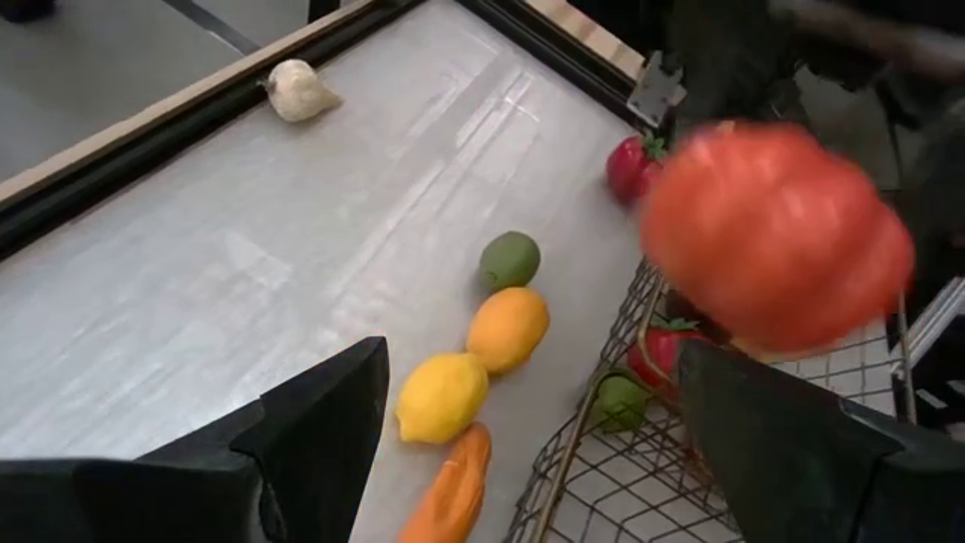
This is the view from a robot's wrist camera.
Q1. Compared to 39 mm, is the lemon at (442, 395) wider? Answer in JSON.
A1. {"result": true}

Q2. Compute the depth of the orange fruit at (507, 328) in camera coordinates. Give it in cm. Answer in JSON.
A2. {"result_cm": 36}

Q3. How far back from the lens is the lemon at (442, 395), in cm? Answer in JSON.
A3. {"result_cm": 31}

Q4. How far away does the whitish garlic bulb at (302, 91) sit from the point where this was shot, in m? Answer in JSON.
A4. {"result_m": 0.41}

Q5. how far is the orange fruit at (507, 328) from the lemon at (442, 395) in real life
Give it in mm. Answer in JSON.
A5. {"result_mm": 72}

